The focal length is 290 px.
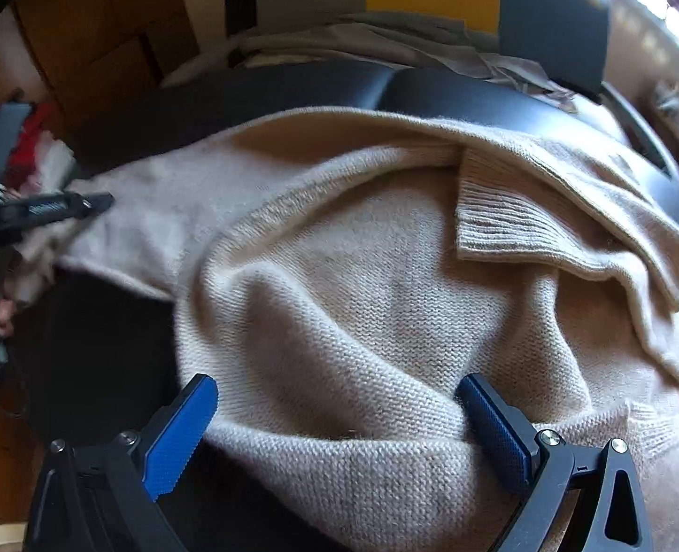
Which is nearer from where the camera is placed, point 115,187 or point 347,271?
point 347,271

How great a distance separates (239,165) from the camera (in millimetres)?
200

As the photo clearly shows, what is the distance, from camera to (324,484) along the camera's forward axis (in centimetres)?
8.0

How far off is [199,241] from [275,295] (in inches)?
3.08

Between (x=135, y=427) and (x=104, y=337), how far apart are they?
0.071 m

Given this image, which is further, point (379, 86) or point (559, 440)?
point (379, 86)

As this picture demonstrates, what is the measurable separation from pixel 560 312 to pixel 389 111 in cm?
23.1

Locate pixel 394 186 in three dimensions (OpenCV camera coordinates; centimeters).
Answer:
(3.2, -5.2, 16.0)

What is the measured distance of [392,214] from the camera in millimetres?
152

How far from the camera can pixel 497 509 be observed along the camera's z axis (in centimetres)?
6.2

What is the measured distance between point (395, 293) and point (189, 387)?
9.6 centimetres

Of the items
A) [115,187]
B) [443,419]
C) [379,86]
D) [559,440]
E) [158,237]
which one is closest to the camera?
[559,440]

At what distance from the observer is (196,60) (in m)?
0.564

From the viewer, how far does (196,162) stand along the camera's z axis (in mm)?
213

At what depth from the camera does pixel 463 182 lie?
144mm

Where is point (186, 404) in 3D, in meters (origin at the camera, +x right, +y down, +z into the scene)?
(-0.053, 0.044, 0.083)

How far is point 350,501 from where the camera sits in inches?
2.94

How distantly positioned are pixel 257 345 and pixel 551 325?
131mm

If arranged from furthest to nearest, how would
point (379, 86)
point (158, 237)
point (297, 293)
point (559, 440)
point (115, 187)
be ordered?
point (379, 86)
point (115, 187)
point (158, 237)
point (297, 293)
point (559, 440)

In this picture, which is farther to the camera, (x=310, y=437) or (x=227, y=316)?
(x=227, y=316)

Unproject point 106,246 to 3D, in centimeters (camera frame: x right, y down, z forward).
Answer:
(-18.8, -2.7, 17.8)

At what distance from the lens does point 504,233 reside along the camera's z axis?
125mm

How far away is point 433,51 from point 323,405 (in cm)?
76.6
